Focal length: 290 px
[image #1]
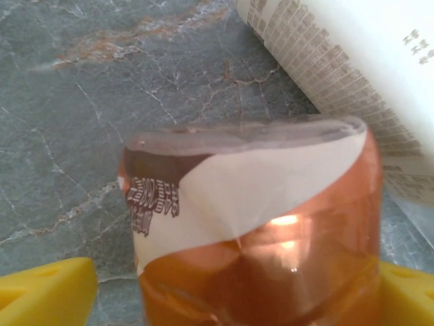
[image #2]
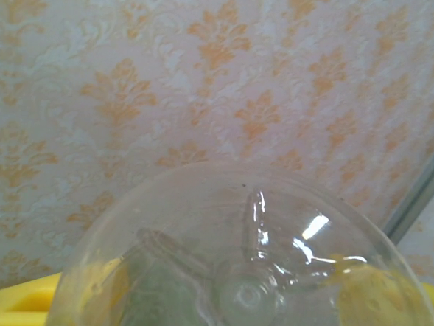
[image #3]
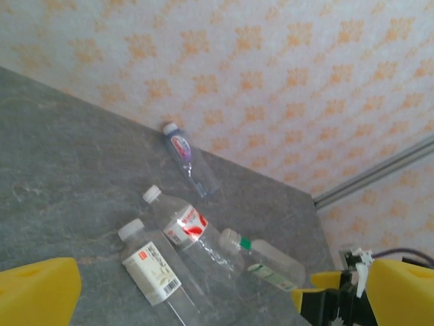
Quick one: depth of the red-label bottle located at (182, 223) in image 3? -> roughly 19.6 in
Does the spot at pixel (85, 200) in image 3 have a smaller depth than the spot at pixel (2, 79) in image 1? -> no
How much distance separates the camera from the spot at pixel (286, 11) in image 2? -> roughly 10.0 in
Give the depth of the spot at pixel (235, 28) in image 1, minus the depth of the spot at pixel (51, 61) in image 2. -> -3.5 in
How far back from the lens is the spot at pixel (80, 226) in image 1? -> roughly 4.2 in
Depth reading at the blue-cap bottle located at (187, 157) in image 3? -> roughly 24.2 in
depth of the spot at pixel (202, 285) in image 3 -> roughly 20.7 in
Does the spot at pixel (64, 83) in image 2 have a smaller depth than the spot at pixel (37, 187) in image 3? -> yes
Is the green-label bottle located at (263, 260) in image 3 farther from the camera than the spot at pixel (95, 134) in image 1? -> yes
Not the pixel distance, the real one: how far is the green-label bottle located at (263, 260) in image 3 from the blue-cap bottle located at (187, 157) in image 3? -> roughly 10.3 in
